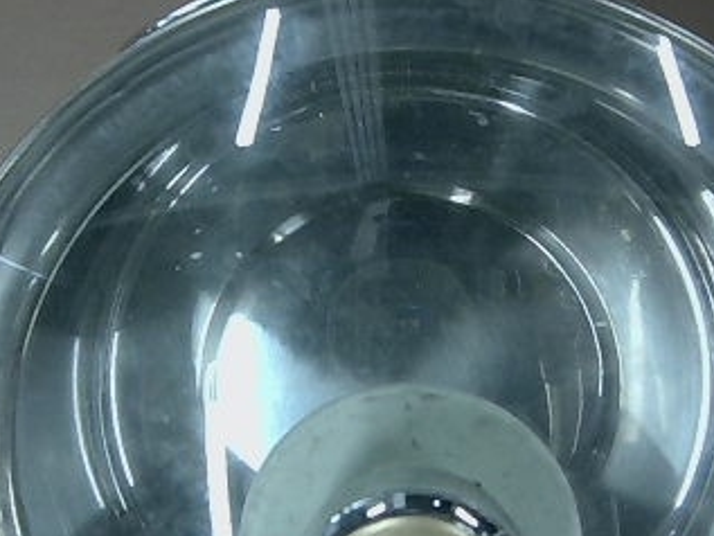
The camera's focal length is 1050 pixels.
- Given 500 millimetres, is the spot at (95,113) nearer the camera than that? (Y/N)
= Y
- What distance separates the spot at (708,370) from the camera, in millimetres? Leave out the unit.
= 264
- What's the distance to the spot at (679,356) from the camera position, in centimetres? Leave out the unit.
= 26.7
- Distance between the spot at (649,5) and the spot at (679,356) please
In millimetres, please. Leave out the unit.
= 143
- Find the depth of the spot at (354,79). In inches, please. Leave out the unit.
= 9.7
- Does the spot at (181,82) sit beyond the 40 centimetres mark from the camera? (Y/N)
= N
